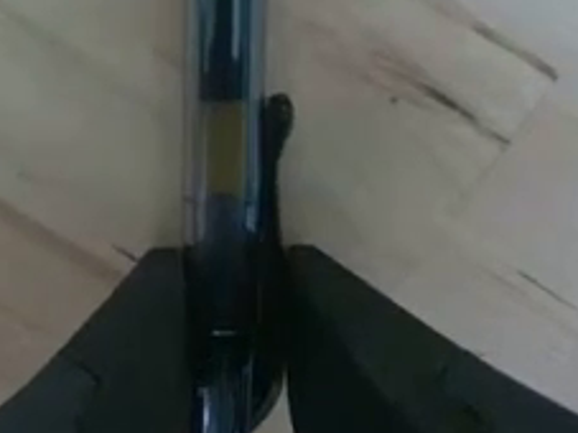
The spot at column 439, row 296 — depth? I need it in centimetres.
Depth: 10.9 centimeters.
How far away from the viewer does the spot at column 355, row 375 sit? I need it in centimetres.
That's 7.6 centimeters.
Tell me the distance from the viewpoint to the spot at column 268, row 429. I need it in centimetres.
Its depth is about 11.1 centimeters.
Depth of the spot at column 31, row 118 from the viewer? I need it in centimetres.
Looks like 9.5 centimeters.
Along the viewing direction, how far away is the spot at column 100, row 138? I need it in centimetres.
Approximately 9.7 centimeters.
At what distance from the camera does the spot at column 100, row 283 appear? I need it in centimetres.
Depth: 10.2 centimeters.
